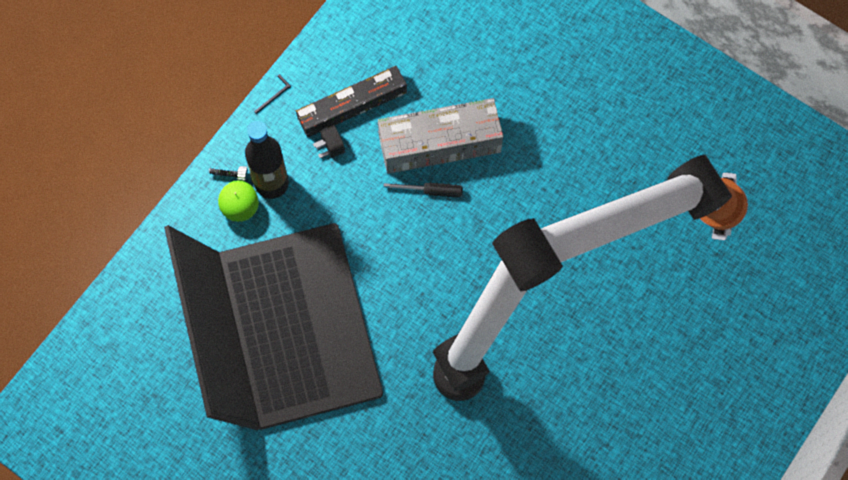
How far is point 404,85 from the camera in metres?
2.352

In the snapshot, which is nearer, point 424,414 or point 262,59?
point 424,414

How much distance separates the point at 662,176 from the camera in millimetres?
2341

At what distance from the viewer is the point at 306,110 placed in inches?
91.91

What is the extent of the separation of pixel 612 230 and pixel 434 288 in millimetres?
533

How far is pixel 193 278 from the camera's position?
2.127 metres

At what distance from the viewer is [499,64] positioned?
2.406 m

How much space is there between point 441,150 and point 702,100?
47.9 centimetres

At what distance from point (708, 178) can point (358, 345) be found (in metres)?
0.648

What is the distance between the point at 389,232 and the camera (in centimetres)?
230.5

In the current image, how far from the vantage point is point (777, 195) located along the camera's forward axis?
2.332 m

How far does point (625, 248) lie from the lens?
229.9 centimetres

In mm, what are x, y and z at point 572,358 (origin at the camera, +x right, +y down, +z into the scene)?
(244, 195, 2238)

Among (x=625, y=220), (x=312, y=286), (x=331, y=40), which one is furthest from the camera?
(x=331, y=40)

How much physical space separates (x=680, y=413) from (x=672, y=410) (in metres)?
0.014

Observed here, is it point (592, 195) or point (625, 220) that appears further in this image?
point (592, 195)

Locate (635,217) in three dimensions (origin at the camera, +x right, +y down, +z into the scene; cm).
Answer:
(28.5, -3.0, 183.2)
